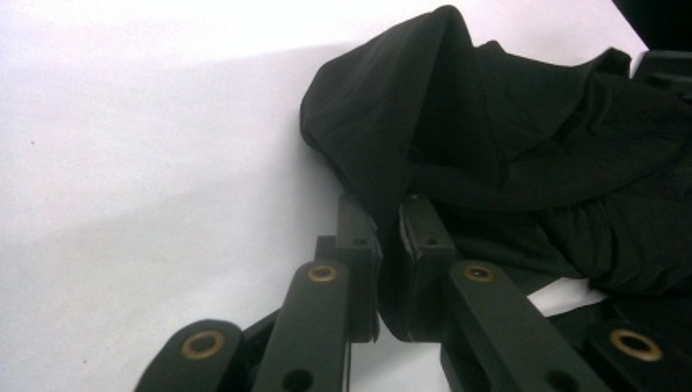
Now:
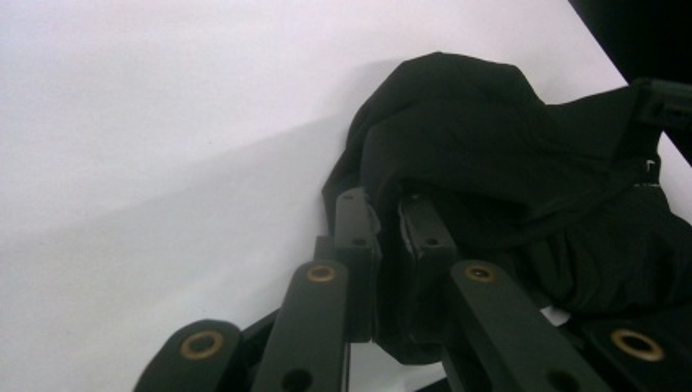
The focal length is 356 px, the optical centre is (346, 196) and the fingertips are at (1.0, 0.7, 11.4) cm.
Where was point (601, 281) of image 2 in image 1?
[642, 267]
